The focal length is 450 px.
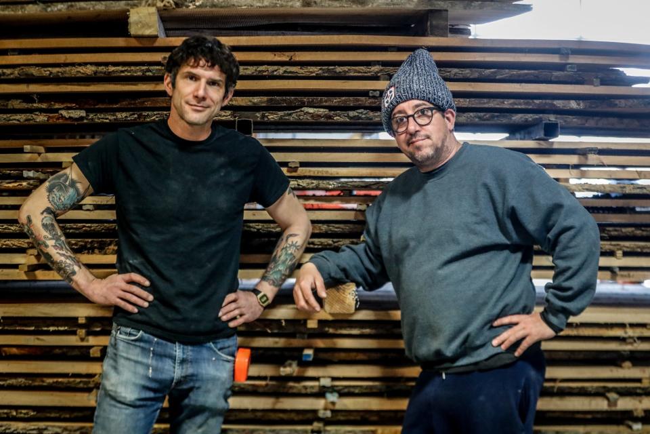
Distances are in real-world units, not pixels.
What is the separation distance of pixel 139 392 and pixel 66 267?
2.38ft

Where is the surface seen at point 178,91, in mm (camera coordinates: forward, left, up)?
(2170, 713, 611)

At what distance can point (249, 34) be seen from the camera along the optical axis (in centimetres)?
340

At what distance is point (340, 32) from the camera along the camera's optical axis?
11.2 ft

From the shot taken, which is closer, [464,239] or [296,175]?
[464,239]

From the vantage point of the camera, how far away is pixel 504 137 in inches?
144

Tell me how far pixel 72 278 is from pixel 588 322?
10.5 feet

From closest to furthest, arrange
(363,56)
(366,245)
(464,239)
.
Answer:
(464,239)
(366,245)
(363,56)

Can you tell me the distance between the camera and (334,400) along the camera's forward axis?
3.14 metres

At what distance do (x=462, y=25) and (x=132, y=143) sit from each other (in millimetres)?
2557

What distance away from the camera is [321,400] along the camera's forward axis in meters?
3.18

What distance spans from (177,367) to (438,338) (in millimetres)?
1224

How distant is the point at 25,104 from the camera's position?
9.95 ft

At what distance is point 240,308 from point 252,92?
153 centimetres

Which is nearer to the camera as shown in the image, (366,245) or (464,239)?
(464,239)

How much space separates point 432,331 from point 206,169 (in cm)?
132

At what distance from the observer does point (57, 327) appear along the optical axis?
307cm

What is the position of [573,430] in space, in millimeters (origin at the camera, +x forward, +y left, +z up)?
(3250, -1807, -1551)

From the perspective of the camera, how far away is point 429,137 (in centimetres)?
210

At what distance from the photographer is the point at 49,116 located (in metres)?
3.03

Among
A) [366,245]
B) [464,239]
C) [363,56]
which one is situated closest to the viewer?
[464,239]

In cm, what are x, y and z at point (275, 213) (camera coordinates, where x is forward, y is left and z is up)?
(250, 28, 2)

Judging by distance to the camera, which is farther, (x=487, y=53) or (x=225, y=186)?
(x=487, y=53)
